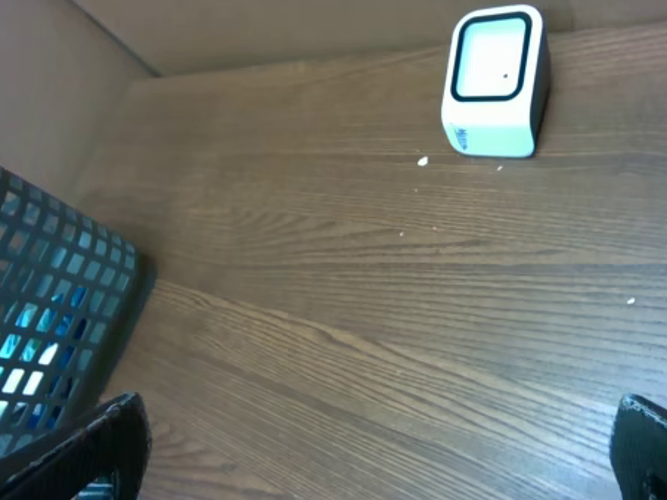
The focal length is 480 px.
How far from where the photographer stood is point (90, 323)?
64.8 centimetres

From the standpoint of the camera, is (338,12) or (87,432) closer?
(87,432)

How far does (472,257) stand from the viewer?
45.4cm

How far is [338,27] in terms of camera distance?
2.121 ft

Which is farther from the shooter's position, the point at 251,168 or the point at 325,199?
the point at 251,168

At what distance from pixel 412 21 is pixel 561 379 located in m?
0.450

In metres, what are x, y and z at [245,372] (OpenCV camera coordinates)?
(-0.097, 0.138, 0.554)

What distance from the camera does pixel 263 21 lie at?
0.707 metres

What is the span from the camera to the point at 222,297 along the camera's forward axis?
0.623 metres

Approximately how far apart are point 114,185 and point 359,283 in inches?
23.05

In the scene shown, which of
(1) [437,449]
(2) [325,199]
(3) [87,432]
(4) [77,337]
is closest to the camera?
(3) [87,432]

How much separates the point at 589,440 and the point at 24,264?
0.600 metres

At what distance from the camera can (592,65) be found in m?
0.461

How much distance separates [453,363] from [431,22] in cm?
40.7

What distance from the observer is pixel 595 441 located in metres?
0.341

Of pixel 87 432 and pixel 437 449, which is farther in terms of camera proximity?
pixel 437 449

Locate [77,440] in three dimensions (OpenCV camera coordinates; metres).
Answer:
(-0.039, 0.029, 0.078)

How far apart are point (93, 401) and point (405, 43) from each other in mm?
629

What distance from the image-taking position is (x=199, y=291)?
25.72 inches

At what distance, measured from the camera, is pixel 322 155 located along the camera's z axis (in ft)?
2.059

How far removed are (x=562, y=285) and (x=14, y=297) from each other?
1.905 feet

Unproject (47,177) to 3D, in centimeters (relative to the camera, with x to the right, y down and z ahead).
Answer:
(-54.5, -14.0, 96.6)

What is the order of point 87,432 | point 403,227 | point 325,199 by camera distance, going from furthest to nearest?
point 325,199 > point 403,227 > point 87,432
